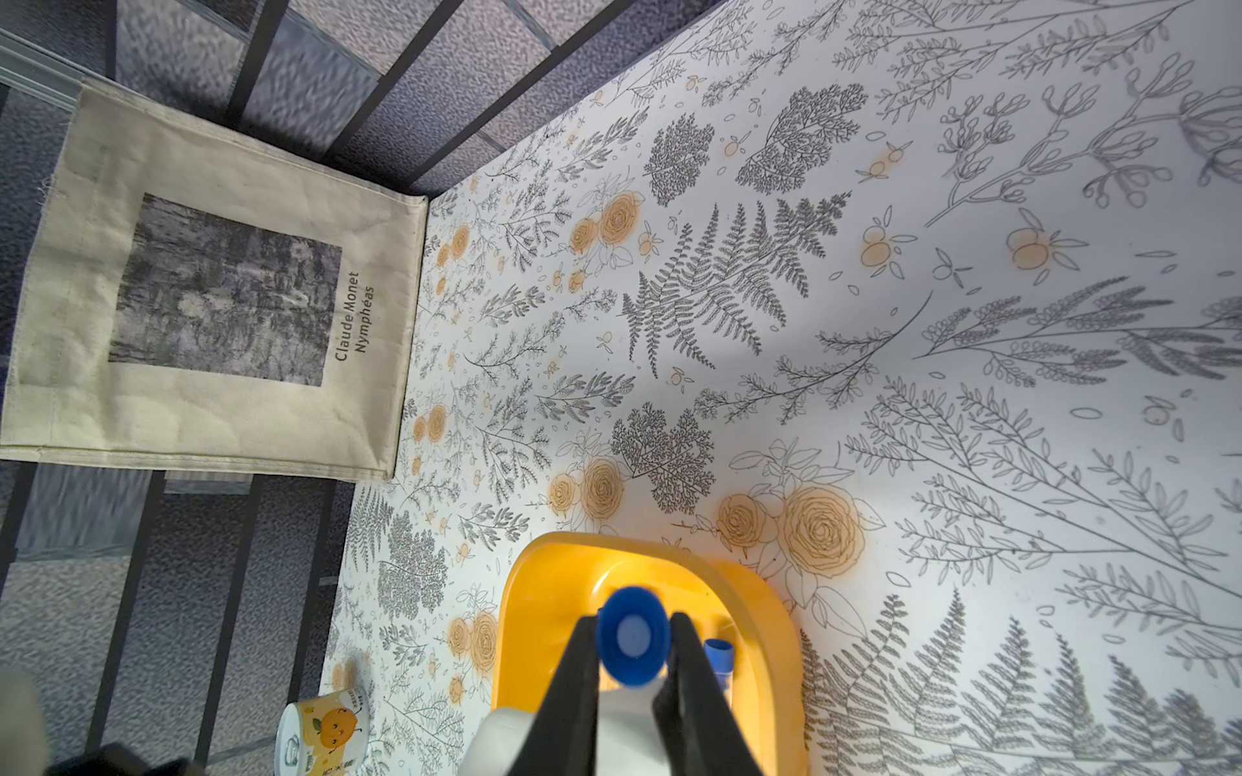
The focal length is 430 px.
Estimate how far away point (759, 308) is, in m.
0.252
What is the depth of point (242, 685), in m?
0.558
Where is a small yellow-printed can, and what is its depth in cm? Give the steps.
Position in the image: (325, 725)
Edges: (277, 732), (368, 732)
Size in the image = 368 − 277 = 91 px
Real size ≈ 8.9 cm
Depth = focal length × real size / size in the image = 430 × 8.9 / 91 = 42.1 cm
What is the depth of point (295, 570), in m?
0.605
